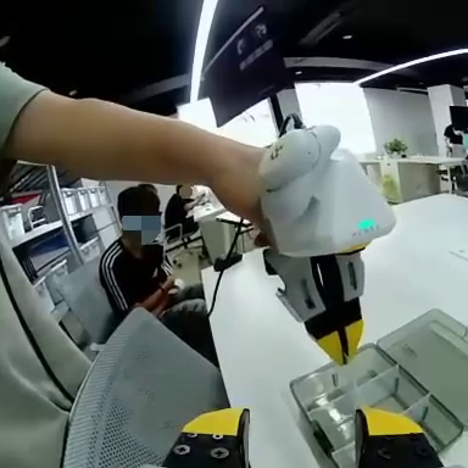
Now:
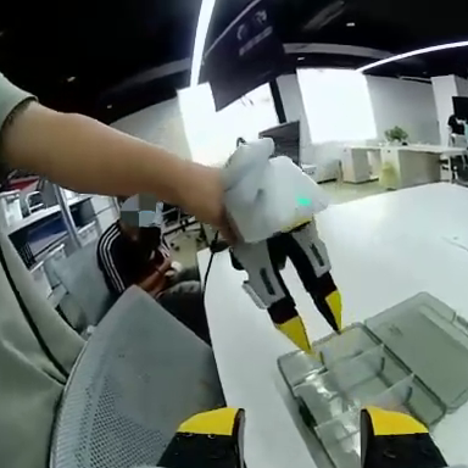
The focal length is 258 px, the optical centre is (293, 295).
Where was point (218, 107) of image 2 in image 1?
[220, 123]
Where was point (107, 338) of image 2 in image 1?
[114, 356]
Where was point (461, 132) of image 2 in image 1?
[459, 141]
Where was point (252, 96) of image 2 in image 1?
[253, 112]
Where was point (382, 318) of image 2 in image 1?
[394, 338]
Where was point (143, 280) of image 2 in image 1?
[146, 299]
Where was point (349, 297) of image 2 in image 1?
hidden
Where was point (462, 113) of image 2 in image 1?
[459, 123]
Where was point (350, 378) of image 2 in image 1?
[365, 400]
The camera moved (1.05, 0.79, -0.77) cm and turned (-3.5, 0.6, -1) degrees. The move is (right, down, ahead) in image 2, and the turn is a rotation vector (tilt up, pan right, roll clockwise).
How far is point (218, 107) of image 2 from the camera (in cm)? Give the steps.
Same point in image 1: (220, 123)
Lens distortion: too large to triangulate
Depth ≈ 89.6 cm
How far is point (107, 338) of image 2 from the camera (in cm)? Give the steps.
Same point in image 1: (114, 356)
Lens distortion: too large to triangulate
Depth ≈ 23.9 cm
